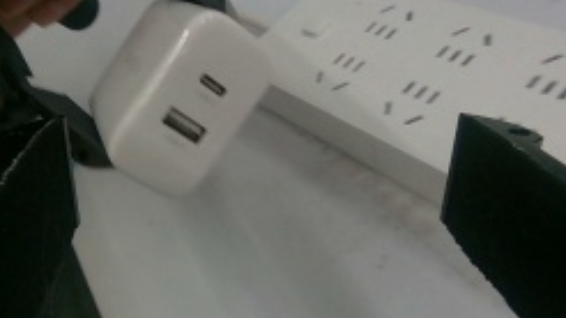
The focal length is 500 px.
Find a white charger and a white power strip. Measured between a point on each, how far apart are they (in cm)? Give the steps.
White charger: pixel (185, 81), depth ~ 12.5 cm
White power strip: pixel (394, 58), depth ~ 23.9 cm
Difference in the image plane ~ 9.8 cm
Depth difference = 23.9 - 12.5 = 11.4 cm
Total distance = sqrt(difference in the image plane**2 + depth difference**2) = sqrt(9.8**2 + 11.4**2) = 15.0 cm
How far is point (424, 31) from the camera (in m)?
0.242
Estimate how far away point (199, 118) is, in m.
0.129
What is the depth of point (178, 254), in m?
0.258
